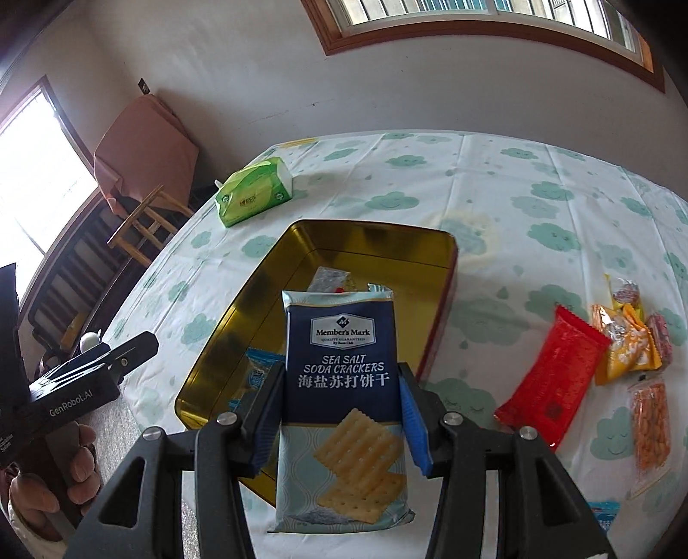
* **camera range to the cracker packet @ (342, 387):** 10.5 centimetres
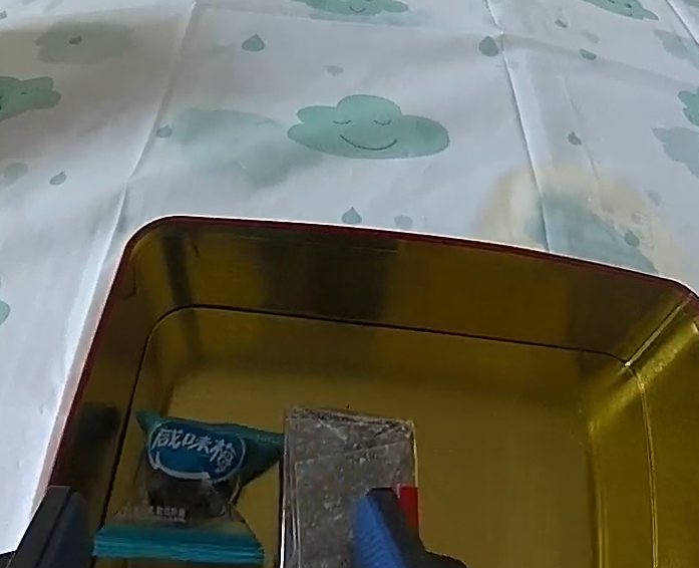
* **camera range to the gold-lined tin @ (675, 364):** 18.1 centimetres
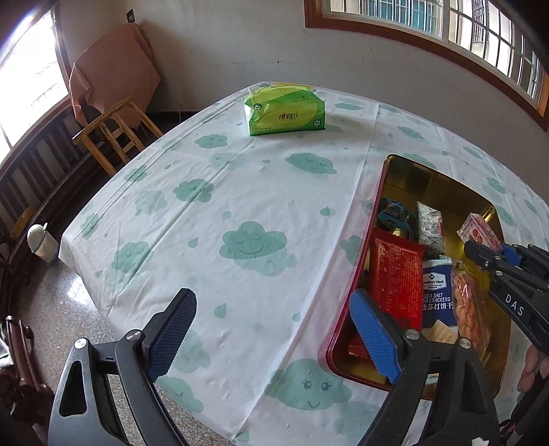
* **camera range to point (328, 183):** 25.5 centimetres
